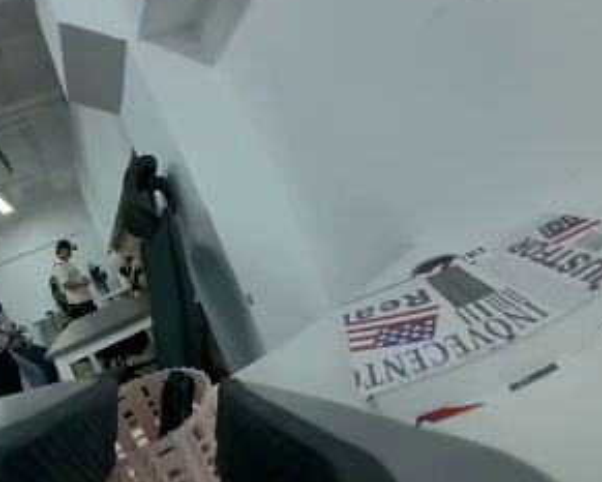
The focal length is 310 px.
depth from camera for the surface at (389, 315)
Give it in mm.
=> ~300mm
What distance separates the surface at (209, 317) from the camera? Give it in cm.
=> ~99.0cm
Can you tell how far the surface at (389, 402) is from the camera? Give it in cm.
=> ~21.0cm
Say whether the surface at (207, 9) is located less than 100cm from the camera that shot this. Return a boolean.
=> true
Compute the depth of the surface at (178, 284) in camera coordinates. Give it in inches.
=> ~22.4in
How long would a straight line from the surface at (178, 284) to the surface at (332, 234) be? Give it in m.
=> ~0.358m
